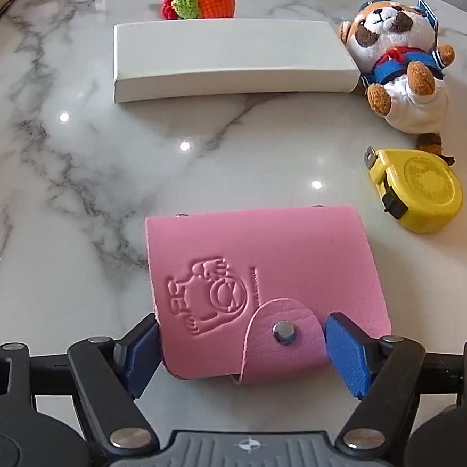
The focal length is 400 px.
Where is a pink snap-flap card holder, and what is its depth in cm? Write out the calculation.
Position in the image: (263, 276)
Opposite edges: (263, 209), (276, 380)
Span in pixels = √((276 - 263)² + (380 - 209)²) = 171 px
Actual span ≈ 6.6 cm
Distance = focal length × actual span / span in pixels = 400 × 6.6 / 171 = 15.4 cm
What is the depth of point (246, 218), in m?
0.16
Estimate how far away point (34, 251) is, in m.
0.17
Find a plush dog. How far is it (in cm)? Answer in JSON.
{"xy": [401, 58], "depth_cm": 22.0}
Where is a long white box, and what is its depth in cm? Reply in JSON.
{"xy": [231, 58], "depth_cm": 22.0}
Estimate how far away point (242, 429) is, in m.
0.15
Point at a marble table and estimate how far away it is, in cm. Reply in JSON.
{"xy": [61, 169], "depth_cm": 19.6}
